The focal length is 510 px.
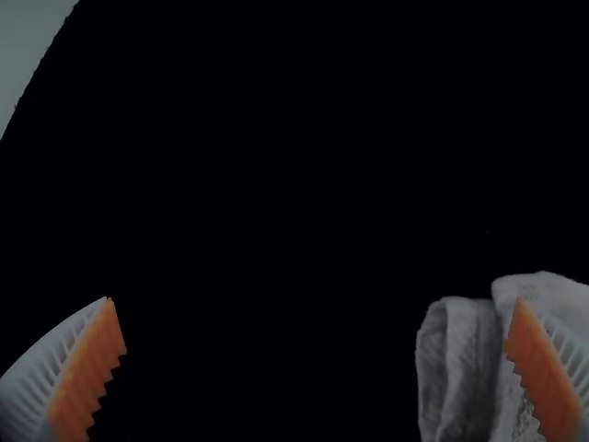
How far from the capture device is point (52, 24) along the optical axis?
1.302ft

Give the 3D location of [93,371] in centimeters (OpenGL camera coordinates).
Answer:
(-5.4, -3.3, -10.4)

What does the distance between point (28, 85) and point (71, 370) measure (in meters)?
0.332

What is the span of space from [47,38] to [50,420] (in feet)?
1.407

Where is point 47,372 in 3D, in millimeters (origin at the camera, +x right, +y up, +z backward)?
(-59, -31, -91)

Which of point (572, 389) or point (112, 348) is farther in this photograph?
point (112, 348)

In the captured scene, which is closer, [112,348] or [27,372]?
[27,372]

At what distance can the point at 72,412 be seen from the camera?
0.090 m

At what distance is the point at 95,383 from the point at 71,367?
12 mm

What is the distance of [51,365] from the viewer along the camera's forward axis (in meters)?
0.093

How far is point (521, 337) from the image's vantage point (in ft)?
0.391

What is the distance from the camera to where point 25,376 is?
87 mm

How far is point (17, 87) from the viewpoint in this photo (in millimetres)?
344

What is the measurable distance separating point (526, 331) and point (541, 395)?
0.059 feet

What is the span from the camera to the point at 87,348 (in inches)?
4.01

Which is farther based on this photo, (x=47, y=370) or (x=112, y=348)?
(x=112, y=348)

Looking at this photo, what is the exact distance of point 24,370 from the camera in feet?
0.290

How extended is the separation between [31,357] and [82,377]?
0.013m

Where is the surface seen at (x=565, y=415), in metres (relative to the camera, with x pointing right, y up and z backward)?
(0.052, -0.039, -0.089)

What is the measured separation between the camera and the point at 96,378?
0.105 metres
